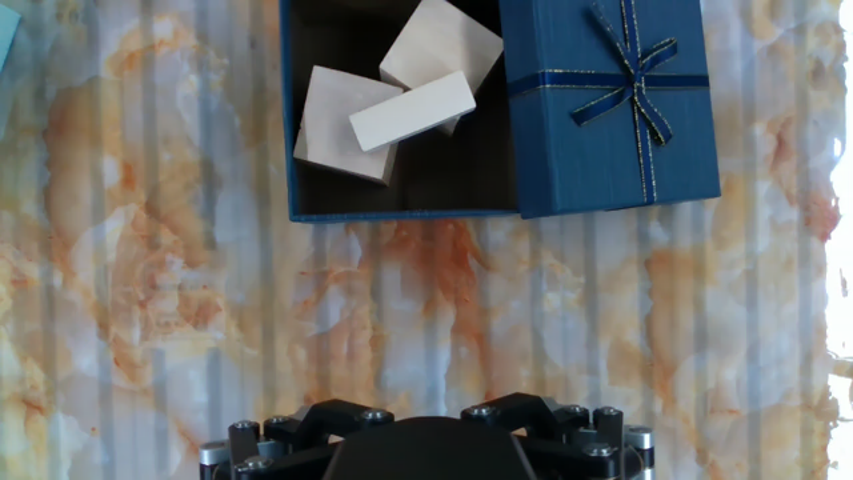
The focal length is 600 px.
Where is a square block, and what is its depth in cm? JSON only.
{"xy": [445, 46], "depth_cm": 38.4}
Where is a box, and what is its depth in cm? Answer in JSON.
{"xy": [603, 100], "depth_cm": 36.7}
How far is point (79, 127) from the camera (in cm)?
44.1
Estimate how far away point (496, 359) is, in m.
0.45
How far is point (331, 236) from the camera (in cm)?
44.5
